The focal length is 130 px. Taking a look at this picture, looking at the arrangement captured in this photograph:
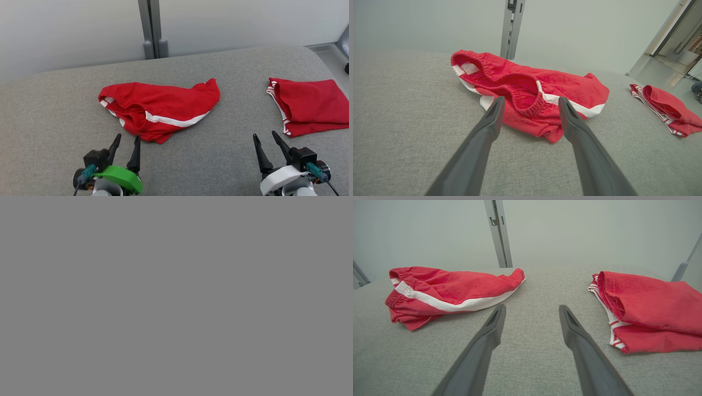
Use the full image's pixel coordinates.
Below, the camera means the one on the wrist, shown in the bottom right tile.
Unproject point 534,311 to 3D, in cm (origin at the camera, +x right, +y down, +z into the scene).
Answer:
(1.2, 2.6, 25.2)

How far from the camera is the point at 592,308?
0.809 ft

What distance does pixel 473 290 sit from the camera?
252 mm

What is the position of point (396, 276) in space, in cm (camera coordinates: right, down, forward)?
(-33.8, -5.4, 33.3)

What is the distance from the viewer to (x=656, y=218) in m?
0.578

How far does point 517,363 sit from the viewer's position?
0.181 m

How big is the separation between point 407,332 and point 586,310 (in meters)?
0.329

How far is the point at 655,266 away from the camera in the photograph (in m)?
0.700

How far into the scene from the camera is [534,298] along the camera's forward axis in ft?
0.928

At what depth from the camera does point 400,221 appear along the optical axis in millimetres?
655

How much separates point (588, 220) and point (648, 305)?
22.11 inches

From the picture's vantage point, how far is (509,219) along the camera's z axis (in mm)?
636

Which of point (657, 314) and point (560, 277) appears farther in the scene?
point (560, 277)

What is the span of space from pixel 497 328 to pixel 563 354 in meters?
0.133

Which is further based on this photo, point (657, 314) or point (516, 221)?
point (516, 221)

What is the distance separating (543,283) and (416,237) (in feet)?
2.598

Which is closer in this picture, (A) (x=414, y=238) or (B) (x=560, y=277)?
(B) (x=560, y=277)

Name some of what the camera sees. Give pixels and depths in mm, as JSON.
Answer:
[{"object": "folded garment", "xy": [647, 308], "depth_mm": 191}]
